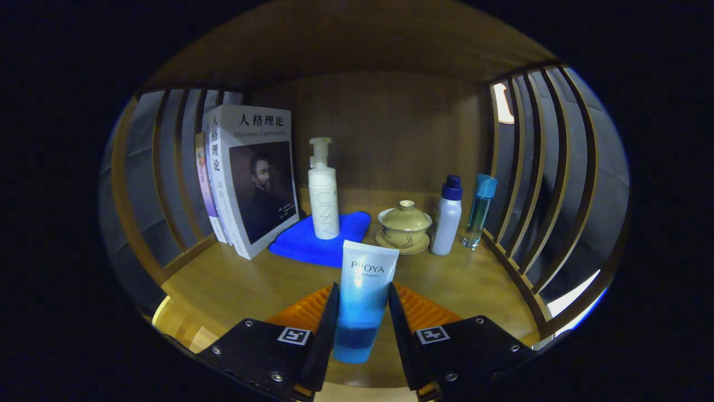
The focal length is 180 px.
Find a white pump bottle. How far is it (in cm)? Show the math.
Pixel: (323, 201)
Edges: (308, 189), (336, 187)
Size in the image = √((336 − 308)² + (189 − 187)²) = 28 px
Actual size ≈ 4.2 cm
Distance = focal length × actual size / size in the image = 180 × 4.2 / 28 = 27.0 cm
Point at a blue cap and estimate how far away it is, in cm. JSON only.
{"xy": [452, 189], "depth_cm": 22.2}
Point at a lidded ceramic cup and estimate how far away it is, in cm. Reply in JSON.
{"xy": [405, 225], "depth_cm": 24.0}
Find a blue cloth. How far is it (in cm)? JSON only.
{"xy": [300, 242], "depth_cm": 26.1}
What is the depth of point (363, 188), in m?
0.352
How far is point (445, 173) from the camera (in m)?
0.318
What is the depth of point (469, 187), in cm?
32.0
